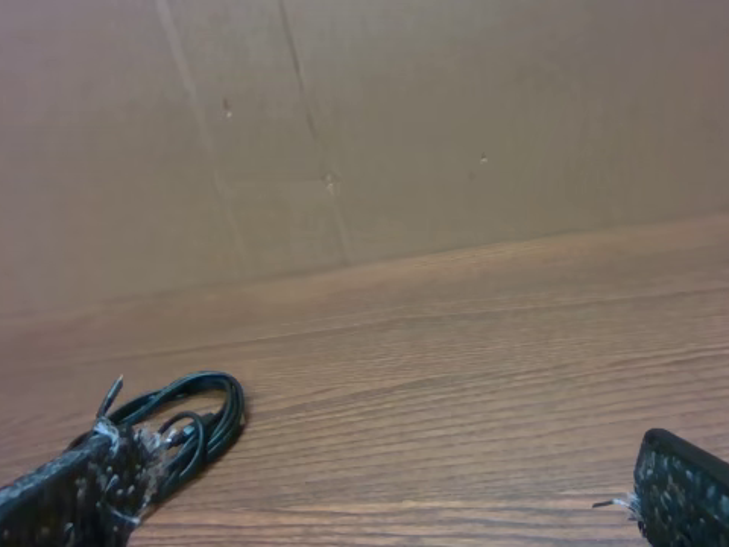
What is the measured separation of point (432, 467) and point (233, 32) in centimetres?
50.5

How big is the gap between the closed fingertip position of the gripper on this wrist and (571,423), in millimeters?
275

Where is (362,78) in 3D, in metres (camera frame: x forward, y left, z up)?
(0.558, 0.002, 0.221)

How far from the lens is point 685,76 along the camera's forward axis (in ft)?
1.612

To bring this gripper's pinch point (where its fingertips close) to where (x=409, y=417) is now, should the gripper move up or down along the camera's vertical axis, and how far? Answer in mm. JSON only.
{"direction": "down", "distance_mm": 74}

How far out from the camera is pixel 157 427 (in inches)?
17.28

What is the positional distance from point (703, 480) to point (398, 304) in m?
0.458

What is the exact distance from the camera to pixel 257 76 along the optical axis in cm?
57.9

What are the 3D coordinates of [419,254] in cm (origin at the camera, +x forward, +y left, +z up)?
(63.3, -7.3, 2.4)

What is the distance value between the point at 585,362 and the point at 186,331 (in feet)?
1.461

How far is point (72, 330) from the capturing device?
27.09 inches

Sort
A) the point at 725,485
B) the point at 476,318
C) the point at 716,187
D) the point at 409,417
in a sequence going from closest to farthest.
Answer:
the point at 725,485 → the point at 409,417 → the point at 476,318 → the point at 716,187

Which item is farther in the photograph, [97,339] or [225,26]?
[97,339]

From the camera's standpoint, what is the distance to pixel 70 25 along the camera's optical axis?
23.38 inches

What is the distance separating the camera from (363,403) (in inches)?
15.70

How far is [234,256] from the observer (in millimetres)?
685

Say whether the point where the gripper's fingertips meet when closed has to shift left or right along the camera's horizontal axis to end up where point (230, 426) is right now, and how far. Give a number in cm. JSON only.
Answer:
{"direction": "left", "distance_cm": 11.1}

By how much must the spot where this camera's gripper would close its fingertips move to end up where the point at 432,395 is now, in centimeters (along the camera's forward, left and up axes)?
(29.2, -4.8, -6.2)

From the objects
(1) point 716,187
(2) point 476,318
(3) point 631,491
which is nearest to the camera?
(3) point 631,491

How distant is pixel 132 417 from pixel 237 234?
0.943 ft

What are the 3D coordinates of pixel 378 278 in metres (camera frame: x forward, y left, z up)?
(0.603, -0.019, -0.006)

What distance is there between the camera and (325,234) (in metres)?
0.647

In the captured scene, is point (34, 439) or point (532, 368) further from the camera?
point (34, 439)

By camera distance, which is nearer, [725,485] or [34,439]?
[725,485]

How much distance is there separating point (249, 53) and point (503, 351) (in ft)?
1.420

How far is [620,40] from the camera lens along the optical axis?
491mm

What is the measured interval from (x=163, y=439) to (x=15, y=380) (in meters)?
0.297
